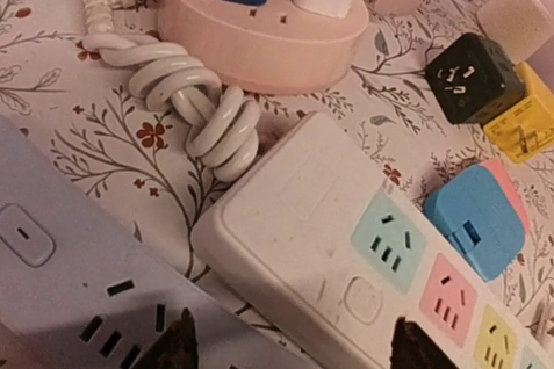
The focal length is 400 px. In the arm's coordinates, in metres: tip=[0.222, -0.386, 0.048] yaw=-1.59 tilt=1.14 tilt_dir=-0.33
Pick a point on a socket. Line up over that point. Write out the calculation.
Socket: at (261, 44)
Going straight down, the gripper lands at: (258, 345)
Offset right in the picture ≈ -0.011 m
Offset up in the picture ≈ 0.110 m
Picture right, in the arm's axes = (cos(yaw), sin(yaw)) = (cos(-1.59), sin(-1.59)) = (-0.019, -1.000)
Picture up, in the arm's axes = (-sin(yaw), cos(yaw)) = (1.000, -0.019)
Move = offset right * picture right + offset up * picture up = -0.011 * (-0.019, -1.000) + 0.110 * (1.000, -0.019) = (0.110, 0.009) m
New position = tip + move = (0.222, -0.386) + (0.110, 0.009) = (0.332, -0.377) m
Length of the move = sqrt(0.110^2 + 0.009^2) = 0.110 m
Lined up to begin with (within 0.02 m)? 0.110 >= 0.02, so no
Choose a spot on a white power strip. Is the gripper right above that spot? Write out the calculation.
White power strip: at (308, 216)
Going straight down, the gripper lands at: (258, 345)
Offset right in the picture ≈ 0.017 m
Offset up in the picture ≈ 0.046 m
Picture right, in the arm's axes = (cos(yaw), sin(yaw)) = (cos(-1.59), sin(-1.59)) = (-0.019, -1.000)
Picture up, in the arm's axes = (-sin(yaw), cos(yaw)) = (1.000, -0.019)
Move = offset right * picture right + offset up * picture up = 0.017 * (-0.019, -1.000) + 0.046 * (1.000, -0.019) = (0.046, -0.018) m
New position = tip + move = (0.222, -0.386) + (0.046, -0.018) = (0.268, -0.404) m
Length of the move = sqrt(0.046^2 + (-0.018)^2) = 0.049 m
Lined up (within 0.02 m)? 0.049 >= 0.02, so no
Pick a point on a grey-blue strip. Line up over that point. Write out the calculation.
Grey-blue strip: at (29, 262)
Going straight down, the gripper lands at: (258, 345)
Offset right in the picture ≈ -0.067 m
Offset up in the picture ≈ 0.011 m
Picture right, in the arm's axes = (cos(yaw), sin(yaw)) = (cos(-1.59), sin(-1.59)) = (-0.019, -1.000)
Picture up, in the arm's axes = (-sin(yaw), cos(yaw)) = (1.000, -0.019)
Move = offset right * picture right + offset up * picture up = -0.067 * (-0.019, -1.000) + 0.011 * (1.000, -0.019) = (0.012, 0.067) m
New position = tip + move = (0.222, -0.386) + (0.012, 0.067) = (0.234, -0.319) m
Length of the move = sqrt(0.012^2 + 0.067^2) = 0.068 m
Lined up to begin with (within 0.02 m)? 0.068 >= 0.02, so no
